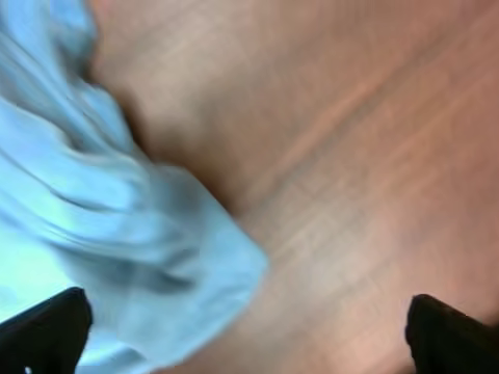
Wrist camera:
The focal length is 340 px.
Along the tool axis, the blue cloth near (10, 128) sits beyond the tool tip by 9.8 cm.
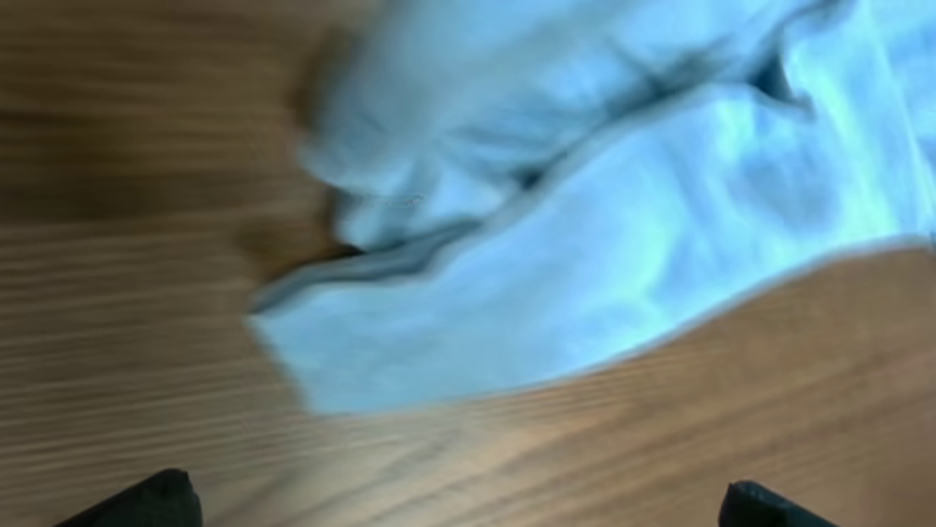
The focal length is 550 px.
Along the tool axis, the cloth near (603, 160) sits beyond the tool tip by 7.3 cm.
